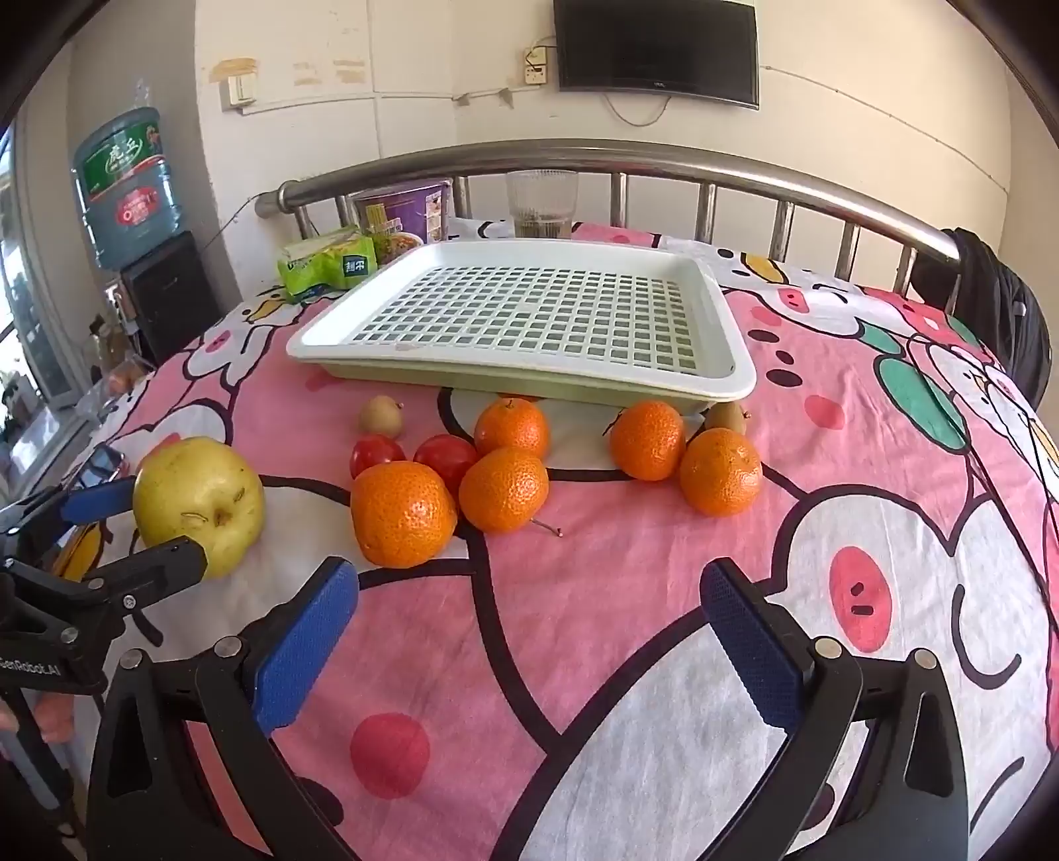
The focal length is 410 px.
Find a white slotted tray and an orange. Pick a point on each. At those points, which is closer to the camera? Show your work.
White slotted tray: at (546, 318), depth ≈ 31.4 cm
Orange: at (402, 509), depth ≈ 14.6 cm
Compare the depths: 14.6 < 31.4
Answer: orange
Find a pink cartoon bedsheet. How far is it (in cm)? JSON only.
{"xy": [531, 695], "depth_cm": 12.6}
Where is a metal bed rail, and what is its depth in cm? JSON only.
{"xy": [623, 159], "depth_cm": 50.5}
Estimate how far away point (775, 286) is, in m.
0.397
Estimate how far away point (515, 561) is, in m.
0.169
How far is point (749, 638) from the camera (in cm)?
7.5
